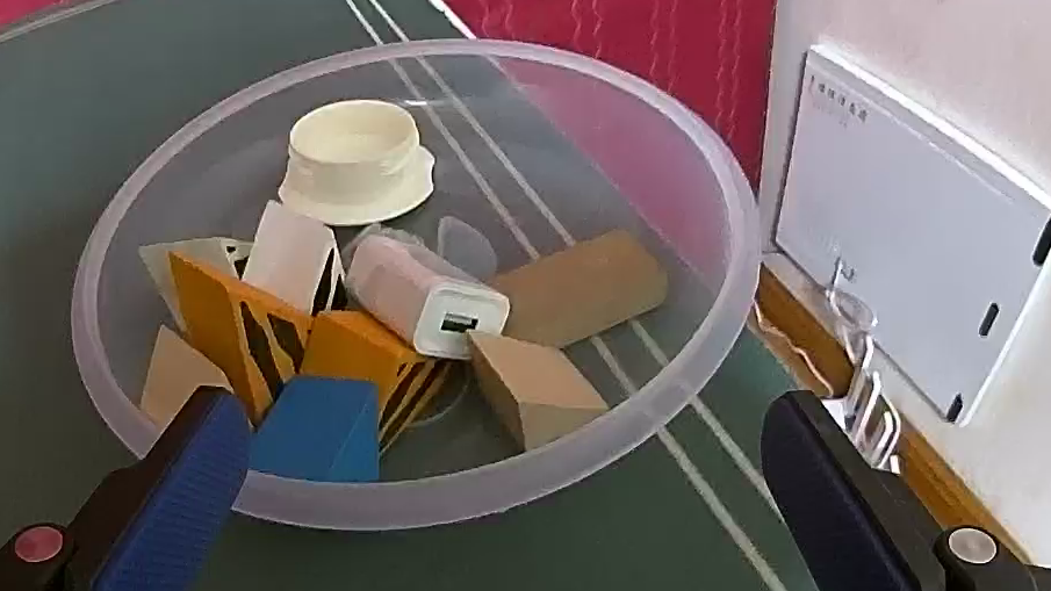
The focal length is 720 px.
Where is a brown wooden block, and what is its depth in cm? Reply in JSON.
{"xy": [347, 345], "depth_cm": 18.8}
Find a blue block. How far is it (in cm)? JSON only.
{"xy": [322, 424], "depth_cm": 17.3}
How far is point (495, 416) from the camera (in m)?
0.201
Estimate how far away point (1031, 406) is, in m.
0.613
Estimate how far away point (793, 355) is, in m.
1.031
